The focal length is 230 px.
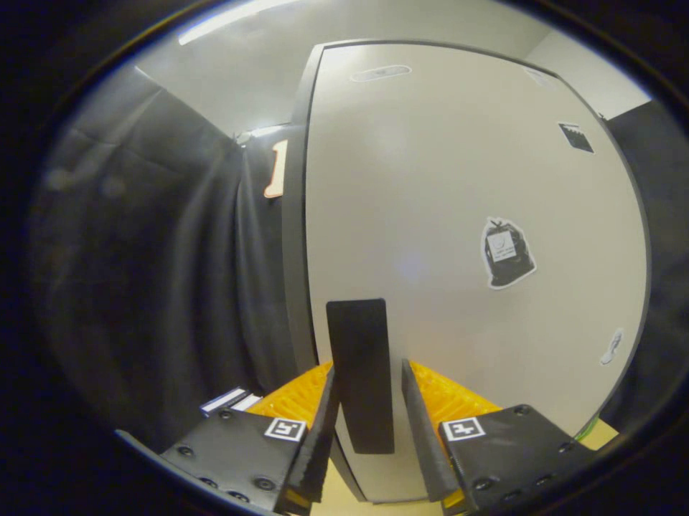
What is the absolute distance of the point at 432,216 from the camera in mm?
117

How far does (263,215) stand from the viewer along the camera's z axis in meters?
0.708

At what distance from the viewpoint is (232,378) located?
1.868 ft

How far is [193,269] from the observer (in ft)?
1.872

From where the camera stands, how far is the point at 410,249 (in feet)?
0.390

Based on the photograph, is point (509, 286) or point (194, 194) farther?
point (194, 194)

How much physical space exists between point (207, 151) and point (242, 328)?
685 millimetres

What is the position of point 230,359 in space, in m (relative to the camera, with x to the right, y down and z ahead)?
(-0.363, 0.344, 0.599)

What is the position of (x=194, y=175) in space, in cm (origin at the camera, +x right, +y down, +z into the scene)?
(-48.4, -29.9, 58.8)

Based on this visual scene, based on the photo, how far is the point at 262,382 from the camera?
63.7 cm

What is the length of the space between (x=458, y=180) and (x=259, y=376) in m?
0.798

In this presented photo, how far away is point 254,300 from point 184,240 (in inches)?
11.68

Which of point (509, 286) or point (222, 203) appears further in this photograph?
point (222, 203)

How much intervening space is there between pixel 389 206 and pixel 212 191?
0.751 metres

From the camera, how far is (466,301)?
0.110 meters

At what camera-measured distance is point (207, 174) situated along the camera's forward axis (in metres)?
0.640

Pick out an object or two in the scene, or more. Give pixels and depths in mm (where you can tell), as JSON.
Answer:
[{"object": "shoe cabinet door", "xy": [460, 215], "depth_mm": 114}, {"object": "black handle", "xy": [359, 373]}]
